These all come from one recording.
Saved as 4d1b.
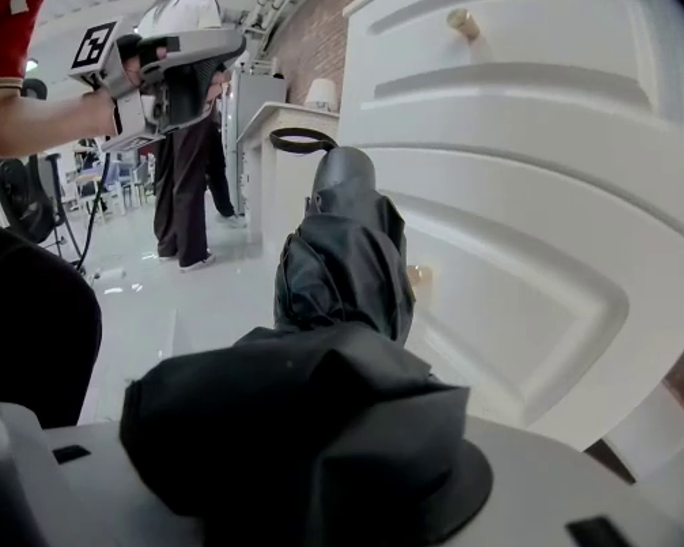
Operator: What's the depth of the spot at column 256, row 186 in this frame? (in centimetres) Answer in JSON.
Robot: {"value_cm": 139.2}
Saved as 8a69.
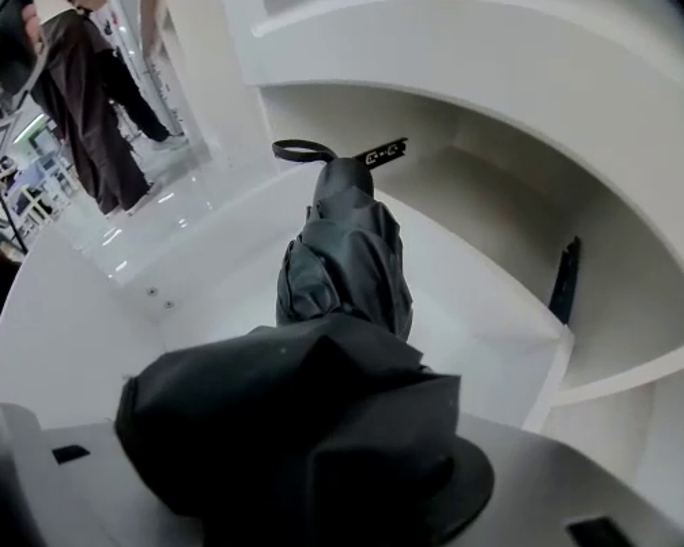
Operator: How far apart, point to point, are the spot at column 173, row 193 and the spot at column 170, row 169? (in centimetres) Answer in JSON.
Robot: {"value_cm": 38.3}
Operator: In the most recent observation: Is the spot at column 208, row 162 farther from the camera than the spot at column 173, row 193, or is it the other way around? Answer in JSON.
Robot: {"value": "spot at column 208, row 162"}
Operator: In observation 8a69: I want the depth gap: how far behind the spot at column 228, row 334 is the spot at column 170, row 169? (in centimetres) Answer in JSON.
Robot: {"value_cm": 64.3}
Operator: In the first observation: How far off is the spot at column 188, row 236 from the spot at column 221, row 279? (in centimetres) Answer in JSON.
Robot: {"value_cm": 26.6}
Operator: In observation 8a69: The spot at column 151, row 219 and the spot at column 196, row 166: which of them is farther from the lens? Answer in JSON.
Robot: {"value": "spot at column 196, row 166"}
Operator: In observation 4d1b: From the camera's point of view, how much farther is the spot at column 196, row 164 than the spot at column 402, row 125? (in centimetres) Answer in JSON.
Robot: {"value_cm": 53.9}
